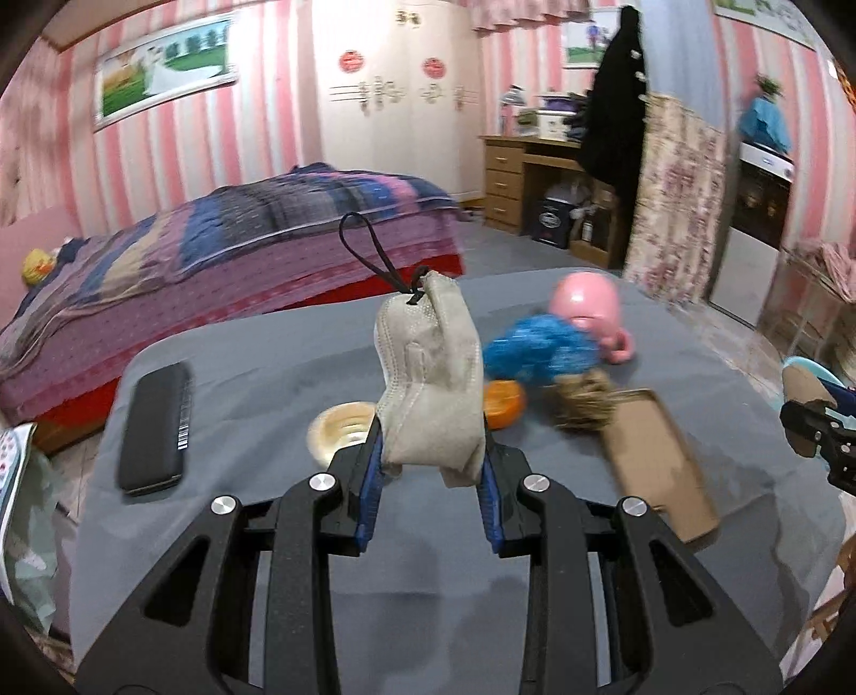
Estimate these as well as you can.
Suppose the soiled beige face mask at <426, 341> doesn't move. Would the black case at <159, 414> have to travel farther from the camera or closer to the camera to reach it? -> Closer
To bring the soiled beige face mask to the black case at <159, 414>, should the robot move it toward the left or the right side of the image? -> Left
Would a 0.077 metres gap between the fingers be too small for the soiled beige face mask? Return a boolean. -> False
